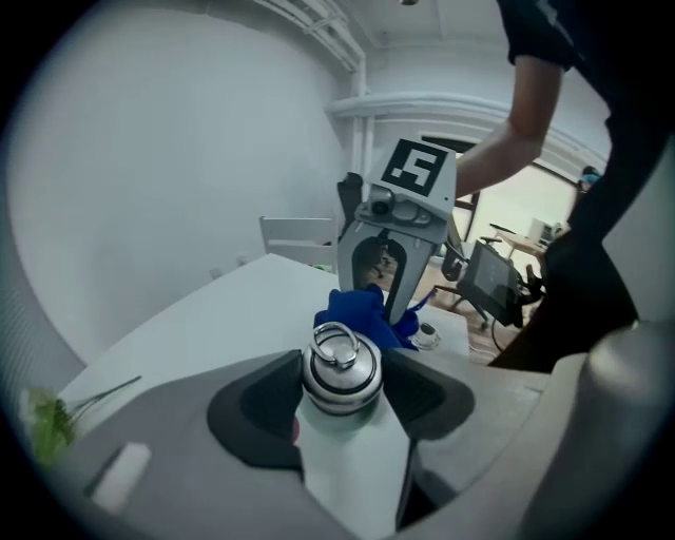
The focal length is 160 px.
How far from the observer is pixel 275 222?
692 mm

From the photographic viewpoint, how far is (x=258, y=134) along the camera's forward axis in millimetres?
990

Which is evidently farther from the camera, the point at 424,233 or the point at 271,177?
the point at 271,177

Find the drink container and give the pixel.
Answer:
(340, 372)

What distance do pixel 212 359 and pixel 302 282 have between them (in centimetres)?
26.9

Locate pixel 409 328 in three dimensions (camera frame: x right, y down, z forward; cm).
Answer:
(7.5, 6.2, 15.6)

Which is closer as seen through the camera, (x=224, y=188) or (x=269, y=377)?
(x=269, y=377)

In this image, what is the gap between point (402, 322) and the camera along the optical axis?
15.5cm

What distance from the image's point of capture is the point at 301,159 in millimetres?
1460

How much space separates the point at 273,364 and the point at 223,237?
4.549 ft

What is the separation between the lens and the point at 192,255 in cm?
90.4

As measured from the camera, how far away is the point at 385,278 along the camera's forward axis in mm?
1899

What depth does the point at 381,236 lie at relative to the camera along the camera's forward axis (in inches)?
6.62

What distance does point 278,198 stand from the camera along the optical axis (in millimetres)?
1427

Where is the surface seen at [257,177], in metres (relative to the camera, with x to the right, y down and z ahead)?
(-0.690, -0.791, 1.158)

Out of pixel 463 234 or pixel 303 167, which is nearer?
pixel 303 167

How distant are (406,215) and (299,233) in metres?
0.62

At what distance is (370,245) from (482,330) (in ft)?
5.62
